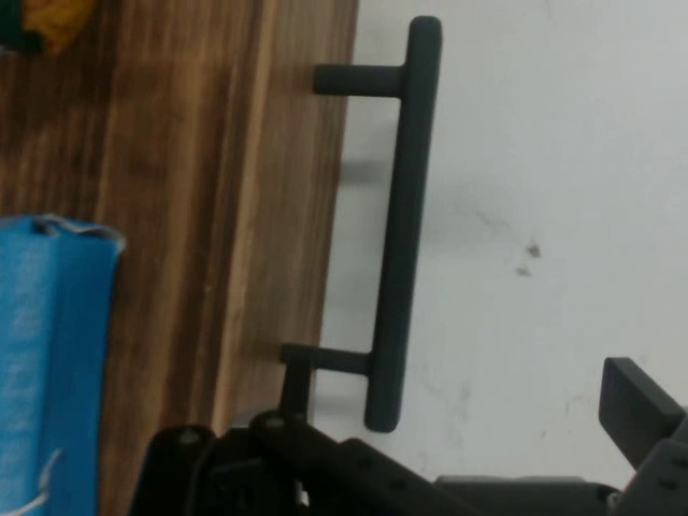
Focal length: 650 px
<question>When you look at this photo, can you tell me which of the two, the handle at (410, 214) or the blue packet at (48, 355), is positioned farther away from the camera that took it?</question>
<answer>handle</answer>
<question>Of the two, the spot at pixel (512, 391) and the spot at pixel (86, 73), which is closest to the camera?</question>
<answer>spot at pixel (86, 73)</answer>
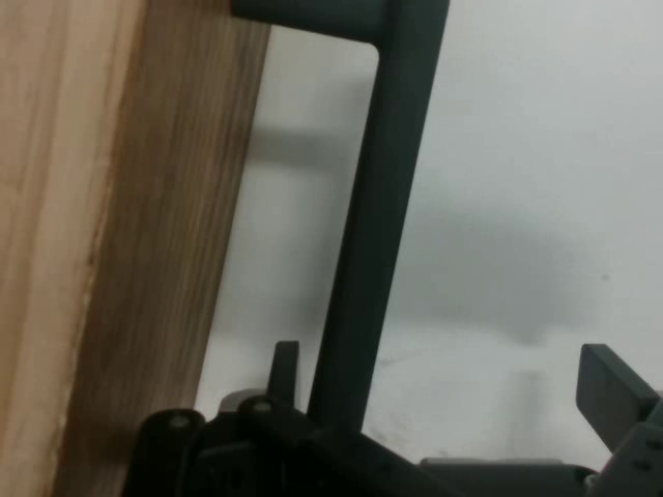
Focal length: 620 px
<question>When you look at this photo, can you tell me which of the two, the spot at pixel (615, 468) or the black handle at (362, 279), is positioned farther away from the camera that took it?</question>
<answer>black handle at (362, 279)</answer>
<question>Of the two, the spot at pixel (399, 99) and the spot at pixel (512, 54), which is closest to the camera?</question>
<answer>spot at pixel (399, 99)</answer>
